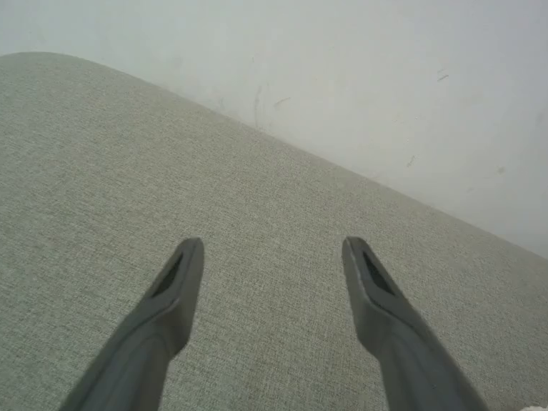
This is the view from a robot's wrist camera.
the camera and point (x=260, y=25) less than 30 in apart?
yes
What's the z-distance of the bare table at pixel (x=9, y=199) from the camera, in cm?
approximately 24.5 cm
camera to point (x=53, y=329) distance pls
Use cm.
approximately 19.1 cm
